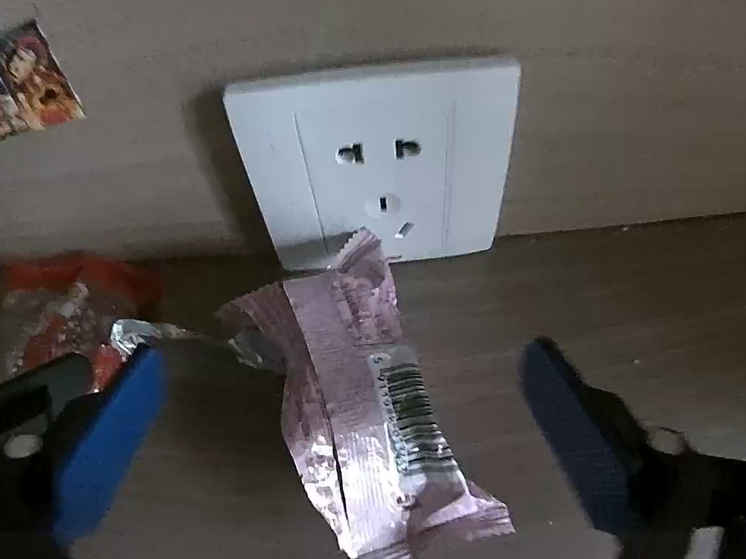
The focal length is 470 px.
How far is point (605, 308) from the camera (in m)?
0.16
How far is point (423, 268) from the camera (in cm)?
18.2
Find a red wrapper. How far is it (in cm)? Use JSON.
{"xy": [70, 308], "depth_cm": 15.8}
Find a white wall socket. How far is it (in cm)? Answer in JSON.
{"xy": [376, 158], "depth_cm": 14.2}
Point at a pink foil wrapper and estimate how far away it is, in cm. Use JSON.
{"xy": [382, 407], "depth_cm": 11.1}
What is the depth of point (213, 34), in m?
0.12
